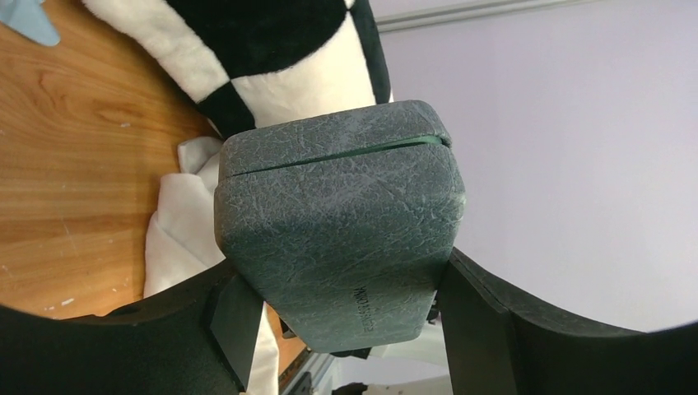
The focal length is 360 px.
### Could you tell me how far apart the surface at [169, 329] and the surface at [197, 199] really are?
about 0.283 metres

### If I'm looking through this camera, how far away is the surface at [533, 257]?
about 0.792 metres

### How far off is the surface at [197, 199] from whoever took this picture?
about 0.325 metres

### camera to the surface at [189, 64] longer than camera to the surface at [495, 313]? Return a boolean.
true

### Please estimate how far the surface at [495, 313] lies from the surface at [71, 73].
about 0.333 metres

### depth of the surface at [665, 127]
about 0.738 metres

### Quick sanity check: the surface at [169, 329] more than 0.03 metres out from the camera? Return a boolean.
true

